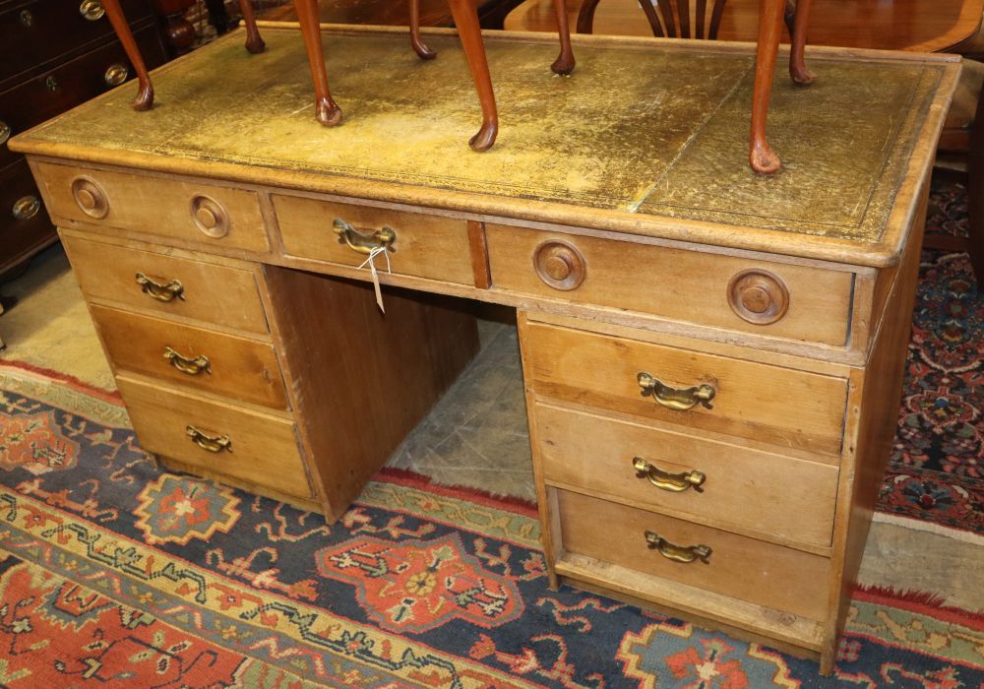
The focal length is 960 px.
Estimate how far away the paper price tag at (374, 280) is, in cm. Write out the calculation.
Endpoints: (382, 246), (382, 313)
True size ≈ 11.5 cm
Size in pixels = 313 - 246 = 67 px
Distance from the camera = focal length · true size / size in pixels = 960 · 11.5 / 67 = 164.8 cm
